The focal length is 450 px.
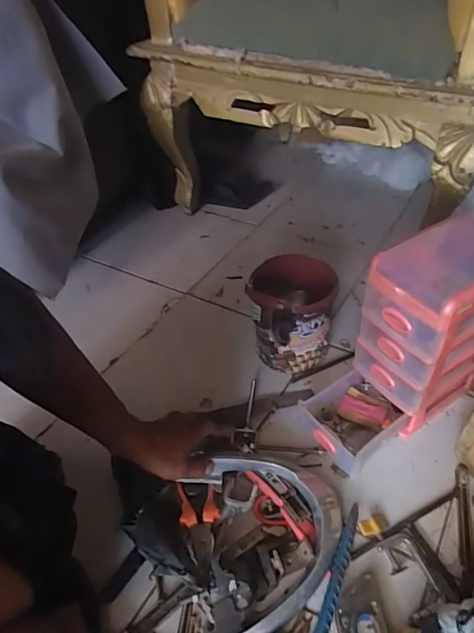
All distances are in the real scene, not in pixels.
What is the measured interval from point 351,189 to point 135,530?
104.5cm

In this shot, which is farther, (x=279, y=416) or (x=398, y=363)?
(x=279, y=416)

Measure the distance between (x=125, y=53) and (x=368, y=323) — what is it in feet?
2.22

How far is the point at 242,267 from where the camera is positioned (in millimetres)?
989

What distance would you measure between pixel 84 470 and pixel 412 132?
741 millimetres

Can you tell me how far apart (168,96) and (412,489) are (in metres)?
0.84

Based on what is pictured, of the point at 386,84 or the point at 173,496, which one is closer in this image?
the point at 173,496

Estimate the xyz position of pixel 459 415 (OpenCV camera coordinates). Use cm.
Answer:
(36.7, 16.5, 68.5)

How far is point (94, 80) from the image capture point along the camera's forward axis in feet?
2.89

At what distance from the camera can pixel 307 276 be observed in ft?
2.42

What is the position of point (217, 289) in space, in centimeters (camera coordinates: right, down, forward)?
(-3.0, -4.8, 94.7)

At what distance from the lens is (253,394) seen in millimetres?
735

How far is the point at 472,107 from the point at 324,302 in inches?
15.22

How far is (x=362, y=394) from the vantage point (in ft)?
2.31

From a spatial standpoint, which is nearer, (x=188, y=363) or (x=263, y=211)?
(x=188, y=363)

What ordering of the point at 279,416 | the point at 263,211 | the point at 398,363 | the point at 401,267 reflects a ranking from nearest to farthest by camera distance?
the point at 401,267
the point at 398,363
the point at 279,416
the point at 263,211

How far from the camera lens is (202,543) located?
564 mm

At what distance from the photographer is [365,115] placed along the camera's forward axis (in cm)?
78.9

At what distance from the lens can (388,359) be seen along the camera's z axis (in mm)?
609

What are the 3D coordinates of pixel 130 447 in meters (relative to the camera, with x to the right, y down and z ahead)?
(-0.113, 0.149, 0.511)

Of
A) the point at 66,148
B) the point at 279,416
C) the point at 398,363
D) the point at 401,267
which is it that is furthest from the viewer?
the point at 66,148

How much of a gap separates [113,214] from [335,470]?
2.602 feet

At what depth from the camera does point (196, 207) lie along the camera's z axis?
116.0 cm
